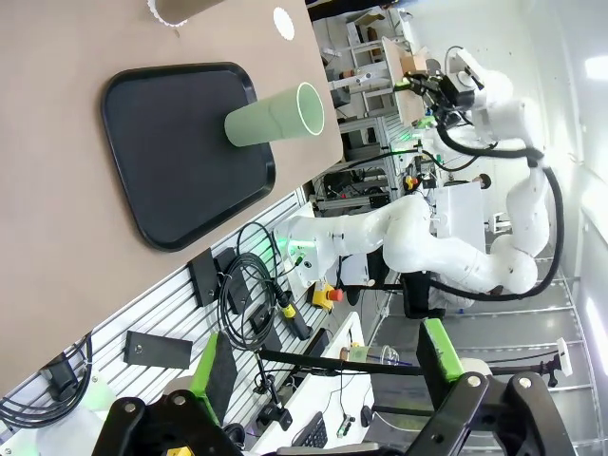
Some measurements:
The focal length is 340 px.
So how far is the surface at (543, 90) from the surface at (277, 425) (inches)?
=> Going straight from the surface at (543, 90) to the surface at (277, 425) covers 214.6 inches.
So how far is the surface at (572, 69) from the surface at (230, 285) (inches)?
=> Going straight from the surface at (572, 69) to the surface at (230, 285) covers 179.5 inches.
So how far is the surface at (582, 206) from the surface at (120, 82) (inches)?
=> Going straight from the surface at (582, 206) to the surface at (120, 82) covers 196.5 inches.
